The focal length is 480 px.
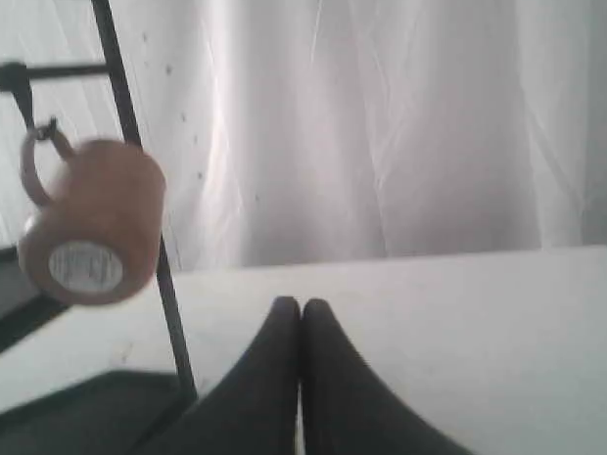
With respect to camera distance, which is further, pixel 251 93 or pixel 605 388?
pixel 251 93

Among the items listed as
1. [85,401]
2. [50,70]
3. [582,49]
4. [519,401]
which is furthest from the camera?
[582,49]

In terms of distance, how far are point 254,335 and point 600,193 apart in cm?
57.4

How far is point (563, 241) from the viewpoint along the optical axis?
791 millimetres

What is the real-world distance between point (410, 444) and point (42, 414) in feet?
1.69

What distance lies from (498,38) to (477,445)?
568 millimetres

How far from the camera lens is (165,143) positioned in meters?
0.86

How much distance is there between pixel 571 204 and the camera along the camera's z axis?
2.526 ft

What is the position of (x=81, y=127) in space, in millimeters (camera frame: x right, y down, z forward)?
(-403, -182, 873)

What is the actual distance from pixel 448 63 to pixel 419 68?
43mm

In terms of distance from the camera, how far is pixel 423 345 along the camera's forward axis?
53.1cm

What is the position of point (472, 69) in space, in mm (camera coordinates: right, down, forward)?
(256, -239, 729)

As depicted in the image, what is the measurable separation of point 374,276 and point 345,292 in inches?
2.42

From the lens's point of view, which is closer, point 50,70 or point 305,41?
point 50,70

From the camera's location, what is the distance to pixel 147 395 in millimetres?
486

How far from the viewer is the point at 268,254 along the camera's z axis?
34.74 inches

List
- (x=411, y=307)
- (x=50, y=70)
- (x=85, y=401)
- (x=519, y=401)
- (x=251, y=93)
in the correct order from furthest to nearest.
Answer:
(x=251, y=93), (x=411, y=307), (x=85, y=401), (x=519, y=401), (x=50, y=70)

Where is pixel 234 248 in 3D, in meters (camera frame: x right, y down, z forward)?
(-0.128, 0.038, 0.893)

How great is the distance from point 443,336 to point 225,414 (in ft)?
1.68

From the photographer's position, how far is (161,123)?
850 mm

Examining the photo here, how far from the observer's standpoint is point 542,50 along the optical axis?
0.70 meters

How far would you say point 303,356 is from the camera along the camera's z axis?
0.09 metres

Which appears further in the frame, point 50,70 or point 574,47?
point 574,47
